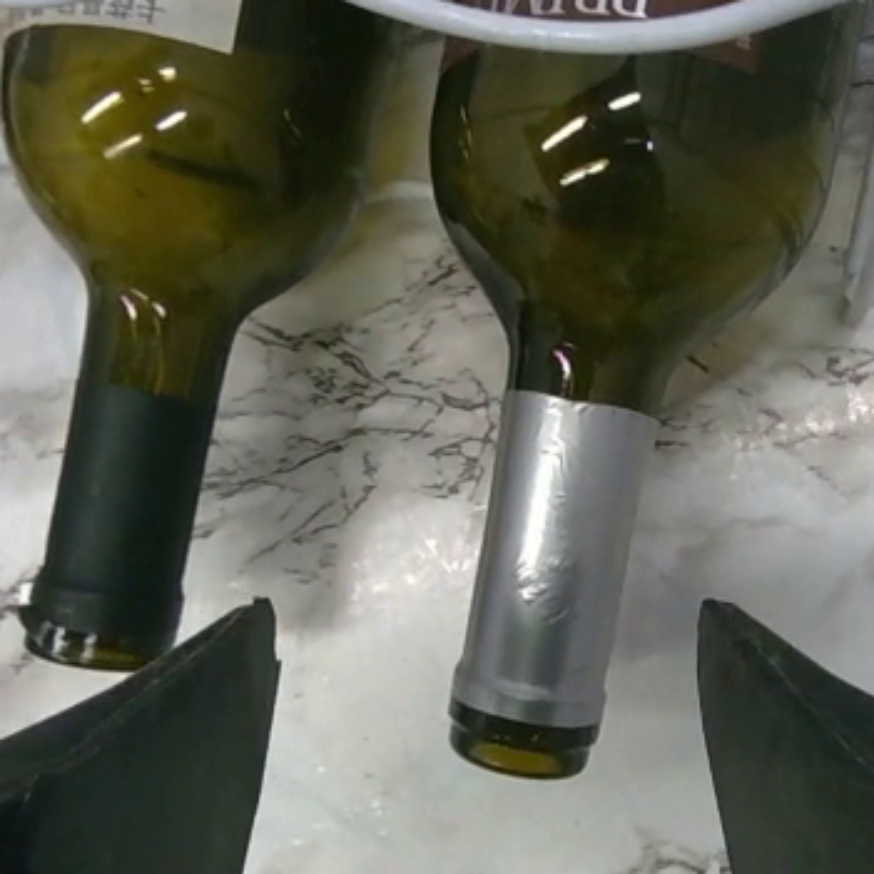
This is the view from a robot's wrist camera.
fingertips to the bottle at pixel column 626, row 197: 8 cm
